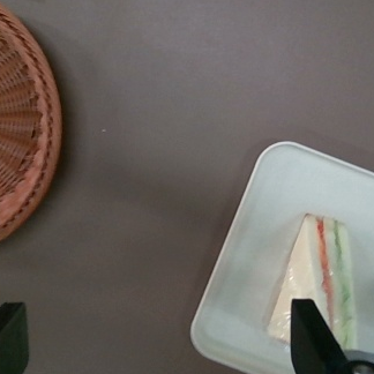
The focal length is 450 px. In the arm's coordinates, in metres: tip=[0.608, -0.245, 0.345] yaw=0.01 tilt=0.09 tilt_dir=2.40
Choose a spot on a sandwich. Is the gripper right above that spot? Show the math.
Sandwich: at (321, 276)
Going straight down, the gripper lands at: (197, 158)
Gap right in the picture ≈ 0.127 m
Gap up in the picture ≈ -0.112 m
Picture right, in the arm's axes = (cos(yaw), sin(yaw)) = (cos(0.01), sin(0.01)) = (1.000, 0.010)
Picture up, in the arm's axes = (-sin(yaw), cos(yaw)) = (-0.010, 1.000)
Move = gap right × picture right + gap up × picture up = 0.127 × (1.000, 0.010) + (-0.112) × (-0.010, 1.000) = (0.128, -0.111) m
Goal = tip + move = (0.608, -0.245) + (0.128, -0.111) = (0.736, -0.356) m
Distance to move = √(0.128² + (-0.111)²) = 0.169 m
Lined up (within 0.02 m)? 0.169 ≥ 0.02, so no
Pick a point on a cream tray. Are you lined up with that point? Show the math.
Cream tray: at (278, 205)
Going straight down, the gripper lands at: (197, 158)
Gap right in the picture ≈ 0.090 m
Gap up in the picture ≈ -0.053 m
Picture right, in the arm's axes = (cos(yaw), sin(yaw)) = (cos(0.01), sin(0.01)) = (1.000, 0.010)
Picture up, in the arm's axes = (-sin(yaw), cos(yaw)) = (-0.010, 1.000)
Move = gap right × picture right + gap up × picture up = 0.090 × (1.000, 0.010) + (-0.053) × (-0.010, 1.000) = (0.091, -0.052) m
Goal = tip + move = (0.608, -0.245) + (0.091, -0.052) = (0.699, -0.297) m
Distance to move = √(0.091² + (-0.052)²) = 0.105 m
Lined up (within 0.02 m)? 0.105 ≥ 0.02, so no
